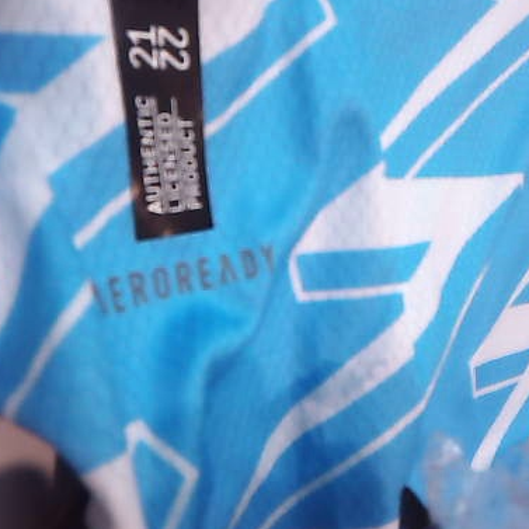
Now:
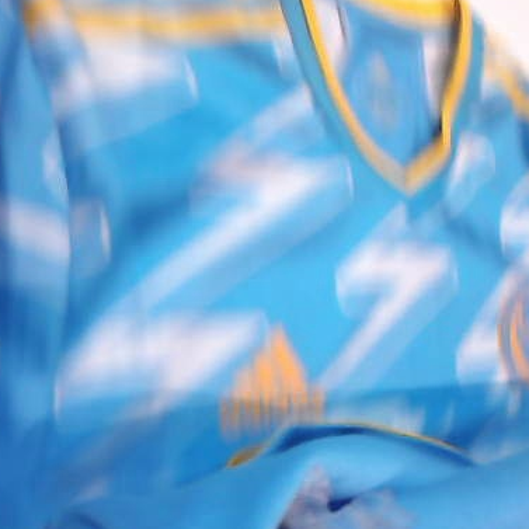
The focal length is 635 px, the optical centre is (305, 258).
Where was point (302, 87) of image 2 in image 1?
out of view
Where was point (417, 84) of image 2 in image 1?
out of view
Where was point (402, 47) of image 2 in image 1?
out of view
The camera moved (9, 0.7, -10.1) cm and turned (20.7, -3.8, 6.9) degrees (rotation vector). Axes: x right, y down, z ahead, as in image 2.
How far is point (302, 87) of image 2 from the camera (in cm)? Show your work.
In image 1: out of view, so can't triangulate
Estimated depth ≈ 30.5 cm
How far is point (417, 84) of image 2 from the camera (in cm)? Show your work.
In image 1: out of view, so can't triangulate
Estimated depth ≈ 36.3 cm
